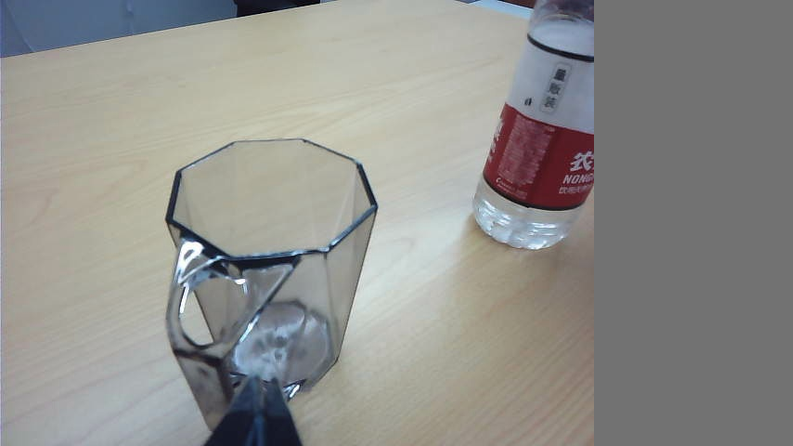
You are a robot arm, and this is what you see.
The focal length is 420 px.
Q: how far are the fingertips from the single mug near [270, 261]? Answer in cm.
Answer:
4.6 cm
